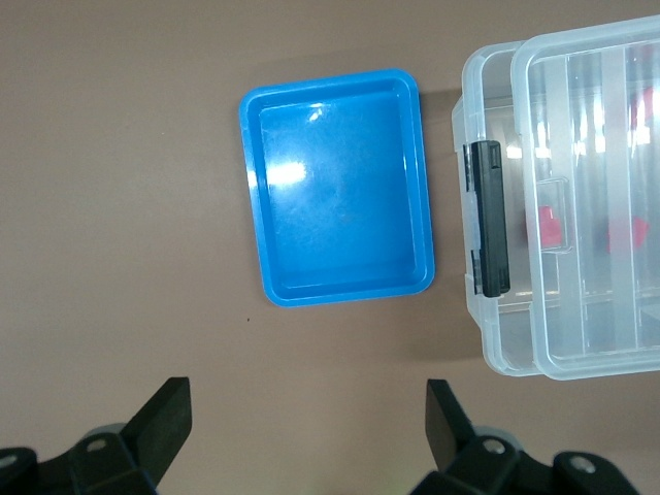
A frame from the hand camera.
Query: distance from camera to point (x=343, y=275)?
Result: 642 mm
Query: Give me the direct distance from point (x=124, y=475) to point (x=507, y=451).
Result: 93 mm
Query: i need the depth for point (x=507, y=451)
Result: 103 mm
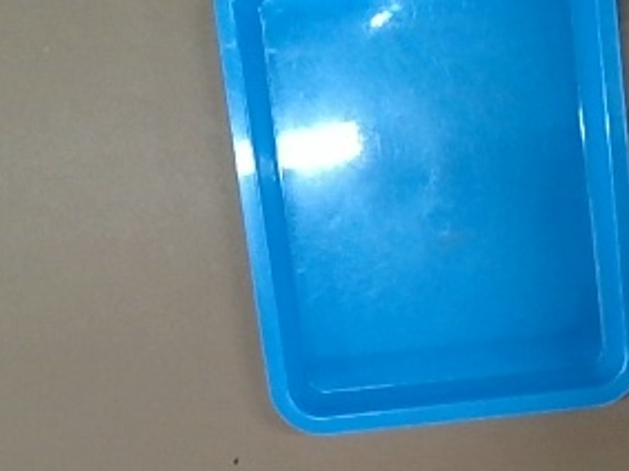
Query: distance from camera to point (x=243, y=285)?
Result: 636 mm
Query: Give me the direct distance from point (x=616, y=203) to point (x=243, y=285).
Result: 270 mm
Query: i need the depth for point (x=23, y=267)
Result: 661 mm
